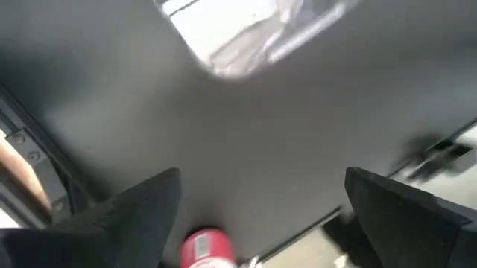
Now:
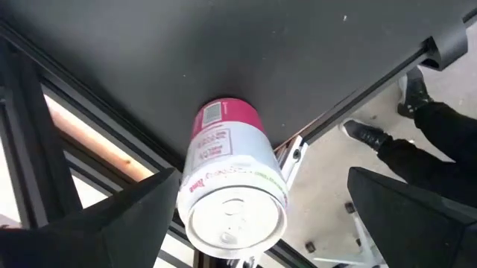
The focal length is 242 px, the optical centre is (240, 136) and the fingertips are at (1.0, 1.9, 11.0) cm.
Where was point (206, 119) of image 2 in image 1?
[199, 251]
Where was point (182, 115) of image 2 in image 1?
[173, 235]
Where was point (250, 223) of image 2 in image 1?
out of view
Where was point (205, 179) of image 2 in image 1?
out of view
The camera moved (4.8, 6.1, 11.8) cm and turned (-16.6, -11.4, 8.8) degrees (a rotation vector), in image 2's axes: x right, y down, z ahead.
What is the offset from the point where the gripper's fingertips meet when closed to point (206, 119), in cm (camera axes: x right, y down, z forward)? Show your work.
In image 1: (199, 251)
Lens distortion: small
With the camera's turn undone = (199, 251) rotated by (16.6, 11.4, -8.8) degrees = (260, 174)
Parallax in y = 174 - 119 = 55 px
Pixels from centre = 174 - 136 = 38 px
Depth = (focal length * move down - pixels from centre * move ahead) / parallax = (242 * 6.1 - 38 * 11.8) / 55 = (1476.2 - 448.4) / 55 = 1027.8 / 55 = 18.7 cm
Right of the camera = (x - centre x) * depth / focal length = (206 - 240) * 18.7 / 242 = -2.6 cm
Down from the camera = (y - centre y) * depth / focal length = (119 - 136) * 18.7 / 242 = -1.3 cm
From the fingertips = (right, down, depth) - fingertips = (-2.6, -1.3, 18.7) - (1.0, 1.9, 11.0) = (-3.6, -3.2, 7.7) cm
Between the fingers? no
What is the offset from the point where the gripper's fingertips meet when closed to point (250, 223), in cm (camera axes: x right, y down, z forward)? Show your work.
In image 1: out of view, so can't triangulate
Estimated depth ≈ 14.4 cm
Right of the camera = (x - centre x) * depth / focal length = (250 - 240) * 14.4 / 242 = 0.6 cm
Down from the camera = (y - centre y) * depth / focal length = (223 - 136) * 14.4 / 242 = 5.2 cm
From the fingertips = (right, down, depth) - fingertips = (0.6, 5.2, 14.4) - (1.0, 1.9, 11.0) = (-0.4, 3.3, 3.4) cm
Between the fingers? no
